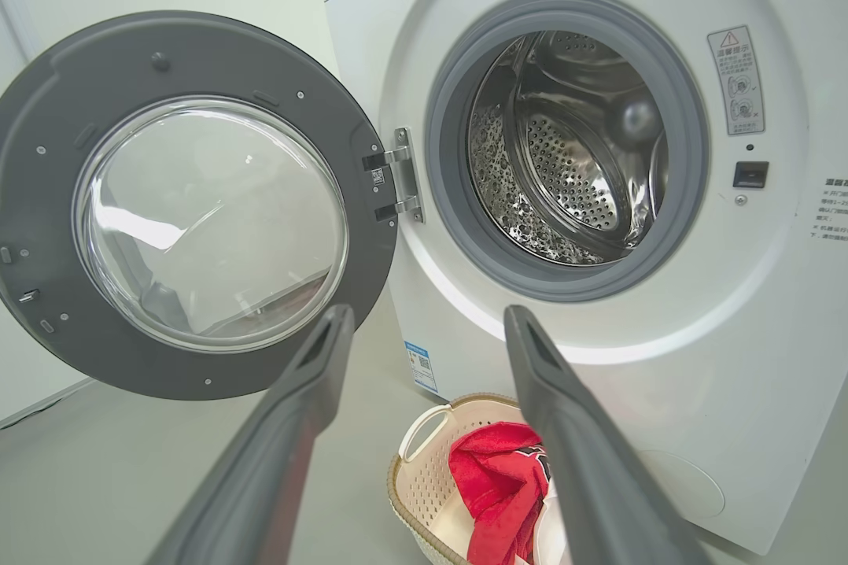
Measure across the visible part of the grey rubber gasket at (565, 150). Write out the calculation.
Real span ≈ 32.6 cm
Opposite edges: (425, 150), (708, 150)
Span in pixels = 708 − 425 = 283 px
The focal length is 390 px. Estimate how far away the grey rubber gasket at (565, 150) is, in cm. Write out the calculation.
Distance from the camera = focal length × real span ÷ span in pixels = 390 × 32.6 ÷ 283 = 44.9 cm
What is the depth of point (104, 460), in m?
0.86
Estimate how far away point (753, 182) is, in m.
0.31
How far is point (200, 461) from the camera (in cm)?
80.0
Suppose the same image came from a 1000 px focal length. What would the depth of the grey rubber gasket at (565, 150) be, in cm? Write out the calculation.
Distance from the camera = focal length × real span ÷ span in pixels = 1000 × 32.6 ÷ 283 = 115.2 cm
